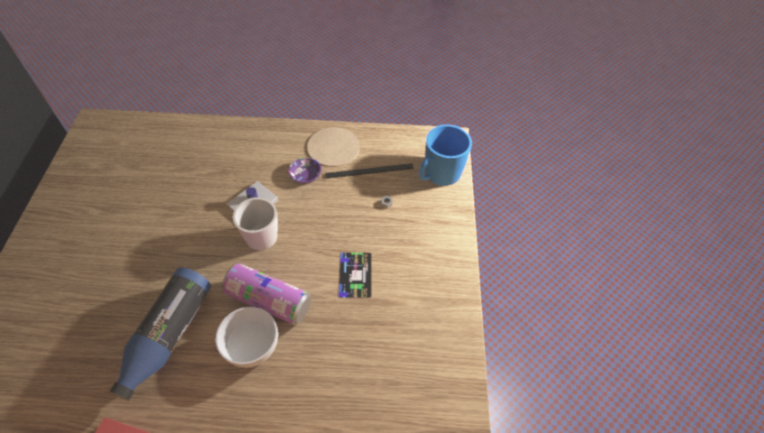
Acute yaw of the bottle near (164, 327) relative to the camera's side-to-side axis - 71°
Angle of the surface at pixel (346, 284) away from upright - 90°
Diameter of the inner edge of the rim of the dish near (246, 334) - 3.3 inches
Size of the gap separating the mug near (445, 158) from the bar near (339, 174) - 0.8 inches
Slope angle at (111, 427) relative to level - 0°
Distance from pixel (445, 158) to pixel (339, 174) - 8.3 inches
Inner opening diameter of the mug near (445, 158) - 3.0 inches
